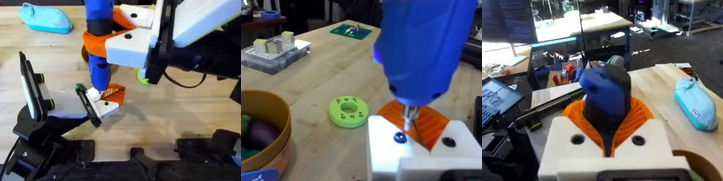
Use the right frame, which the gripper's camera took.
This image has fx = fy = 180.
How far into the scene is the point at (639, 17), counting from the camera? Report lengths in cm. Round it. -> approximately 391 cm
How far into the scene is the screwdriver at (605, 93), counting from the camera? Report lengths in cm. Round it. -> approximately 14 cm
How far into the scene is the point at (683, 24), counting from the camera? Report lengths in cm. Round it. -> approximately 361 cm
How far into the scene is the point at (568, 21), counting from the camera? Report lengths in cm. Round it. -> approximately 276 cm
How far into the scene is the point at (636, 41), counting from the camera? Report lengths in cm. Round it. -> approximately 353 cm
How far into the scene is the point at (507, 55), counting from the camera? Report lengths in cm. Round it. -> approximately 173 cm
